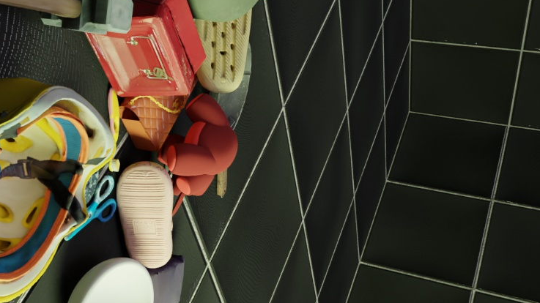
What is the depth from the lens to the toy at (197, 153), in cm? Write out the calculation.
Edges: (206, 93), (173, 214)
Real size parallel to the image plane ≈ 21.6 cm
Size in pixels = √((206 − 173)² + (214 − 93)²) = 125 px
Focal length ≈ 670 px
Distance = focal length × real size ÷ size in pixels = 670 × 21.6 ÷ 125 = 115.8 cm
